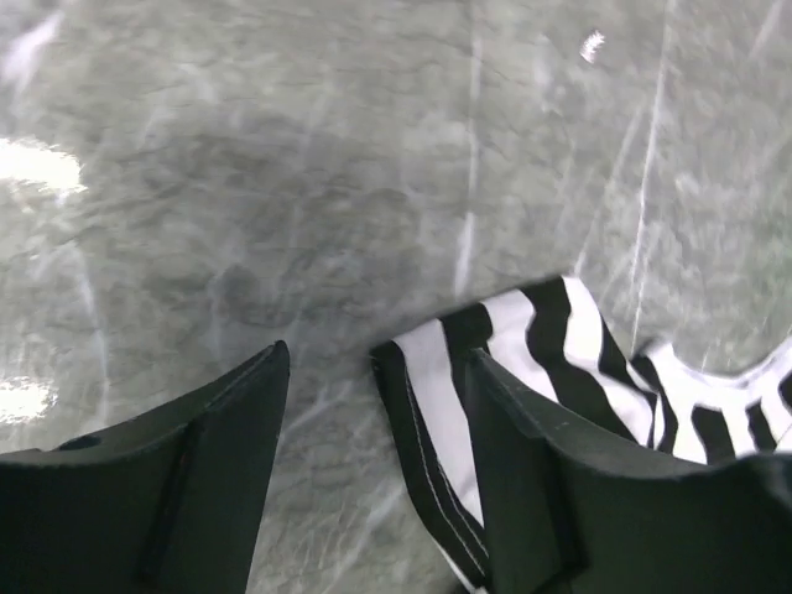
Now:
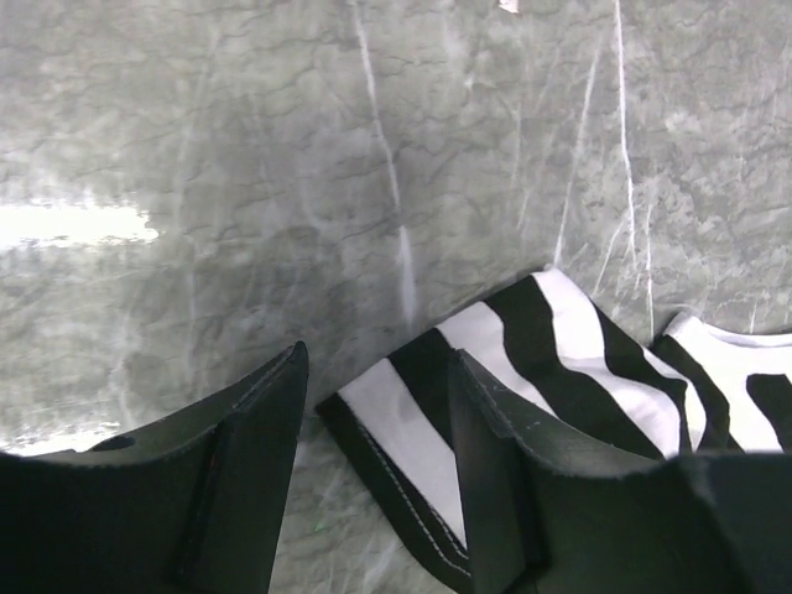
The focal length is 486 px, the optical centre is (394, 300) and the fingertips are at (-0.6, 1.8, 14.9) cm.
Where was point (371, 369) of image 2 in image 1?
[421, 327]
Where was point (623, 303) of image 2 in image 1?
[616, 321]
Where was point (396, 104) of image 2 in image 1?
[489, 110]
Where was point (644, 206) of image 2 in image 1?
[647, 244]
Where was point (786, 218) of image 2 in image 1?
[742, 282]
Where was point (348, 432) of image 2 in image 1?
[392, 378]
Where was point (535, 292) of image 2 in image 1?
[561, 292]
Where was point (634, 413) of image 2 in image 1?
[619, 409]
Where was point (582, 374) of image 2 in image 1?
[581, 369]
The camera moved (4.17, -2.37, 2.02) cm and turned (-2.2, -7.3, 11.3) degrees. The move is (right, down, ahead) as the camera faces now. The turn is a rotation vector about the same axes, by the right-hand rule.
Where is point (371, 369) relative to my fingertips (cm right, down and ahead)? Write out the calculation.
Same point in image 1: (421, 327)
Lens distortion: small
Without the rotation = (421, 327) rotated by (2.2, 7.3, -11.3) degrees = (486, 297)
Parallax in x = 486 - 371 = 115 px
Pixels from centre = 486 - 394 = 92 px
Depth = (focal length · move right - pixels from centre · move ahead) / parallax = (486 · 4.17 - 92 · 2.02) / 115 = (2026.62 - 185.84) / 115 = 1840.78 / 115 = 16.0 cm
Right of the camera = (x - centre x) · depth / focal length = (371 - 394) · 16.0 / 486 = -0.8 cm
Down from the camera = (y - centre y) · depth / focal length = (369 - 300) · 16.0 / 486 = 2.3 cm
Offset = (right, down, depth) - fingertips = (-0.8, 2.3, 16.0) - (-0.6, 1.8, 14.9) = (-0.2, 0.5, 1.1) cm
Between the fingers? maybe
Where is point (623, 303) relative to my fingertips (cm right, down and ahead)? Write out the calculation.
Same point in image 1: (616, 321)
Lens distortion: small
Without the rotation = (616, 321) rotated by (2.2, 7.3, -11.3) degrees = (694, 250)
Parallax in x = 694 - 623 = 71 px
Pixels from centre = 694 - 394 = 300 px
Depth = (focal length · move right - pixels from centre · move ahead) / parallax = (486 · 4.17 - 300 · 2.02) / 71 = (2026.62 - 606) / 71 = 1420.62 / 71 = 20.0 cm
Right of the camera = (x - centre x) · depth / focal length = (623 - 394) · 20.0 / 486 = 9.4 cm
Down from the camera = (y - centre y) · depth / focal length = (303 - 300) · 20.0 / 486 = 0.1 cm
Offset = (right, down, depth) - fingertips = (9.4, 0.1, 20.0) - (-0.6, 1.8, 14.9) = (10.0, -1.7, 5.1) cm
Between the fingers? no
